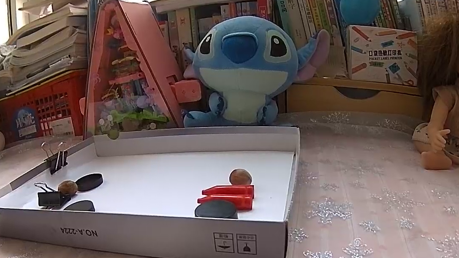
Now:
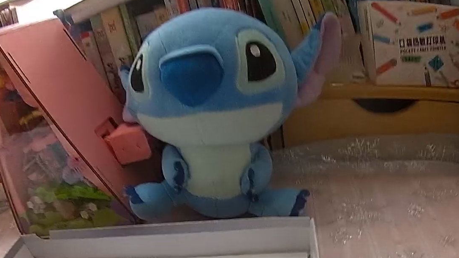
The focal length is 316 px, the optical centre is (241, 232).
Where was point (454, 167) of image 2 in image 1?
[403, 134]
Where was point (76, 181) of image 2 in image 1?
[146, 106]
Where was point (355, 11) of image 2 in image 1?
[344, 33]
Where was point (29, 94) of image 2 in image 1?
[134, 42]
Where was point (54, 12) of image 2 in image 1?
[144, 1]
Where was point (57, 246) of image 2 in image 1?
[120, 144]
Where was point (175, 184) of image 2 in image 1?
[216, 110]
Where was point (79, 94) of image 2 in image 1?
[159, 54]
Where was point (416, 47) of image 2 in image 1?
[380, 56]
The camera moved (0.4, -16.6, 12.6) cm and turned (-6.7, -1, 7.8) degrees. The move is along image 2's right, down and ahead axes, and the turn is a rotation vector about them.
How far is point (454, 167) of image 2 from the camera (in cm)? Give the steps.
In image 1: (403, 134)
Lens distortion: too large to triangulate
Depth ≈ 28.7 cm
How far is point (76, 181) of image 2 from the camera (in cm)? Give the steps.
In image 1: (146, 106)
Lens distortion: too large to triangulate
Depth ≈ 29.1 cm
